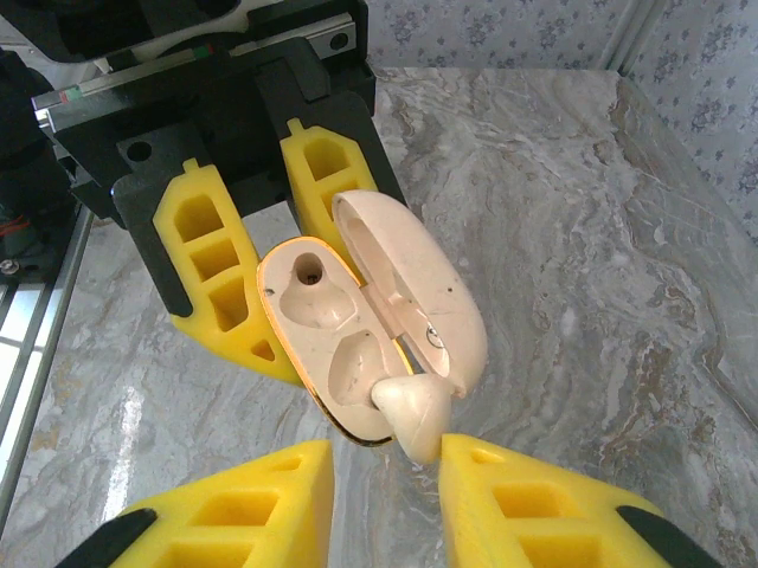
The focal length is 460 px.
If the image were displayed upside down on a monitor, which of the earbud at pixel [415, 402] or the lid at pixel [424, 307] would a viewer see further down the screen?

The lid

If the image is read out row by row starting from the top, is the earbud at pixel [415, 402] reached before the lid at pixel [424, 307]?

No

